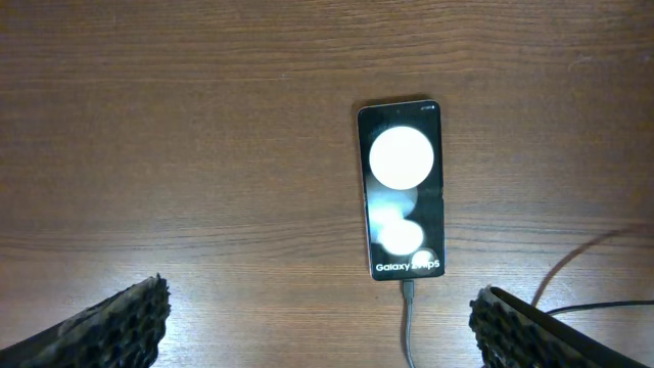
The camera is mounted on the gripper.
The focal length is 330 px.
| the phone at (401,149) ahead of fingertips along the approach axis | 8.1 in |
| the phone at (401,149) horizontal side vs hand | right |
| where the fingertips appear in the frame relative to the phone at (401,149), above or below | below |
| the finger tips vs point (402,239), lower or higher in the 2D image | lower |
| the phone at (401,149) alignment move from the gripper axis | 2.5 in to the right, then 1.1 in down |
